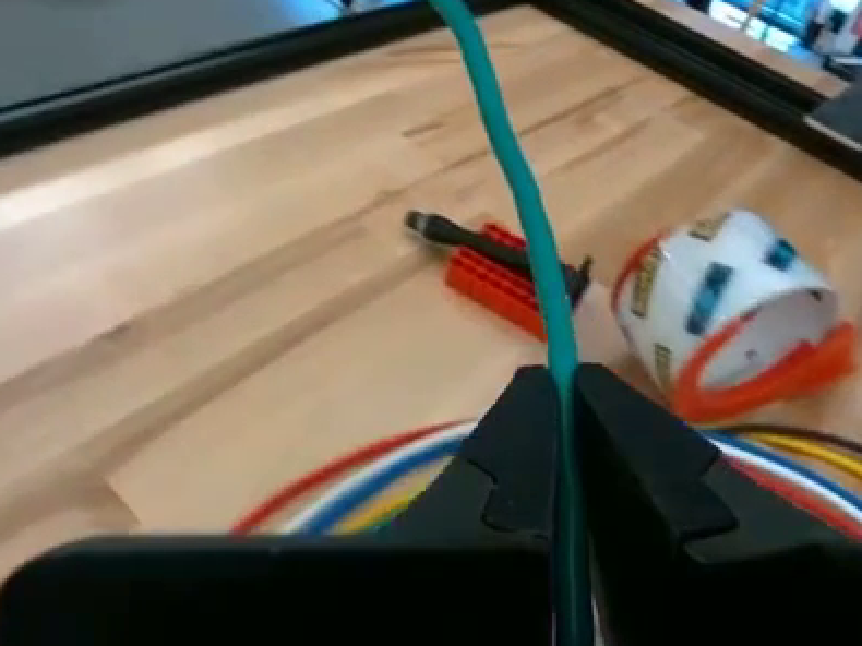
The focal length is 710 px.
For a two-finger grasp, how wide is the spool seen at x=743, y=339?
82 millimeters
Let me know the depth of the spool seen at x=743, y=339.
294 millimeters
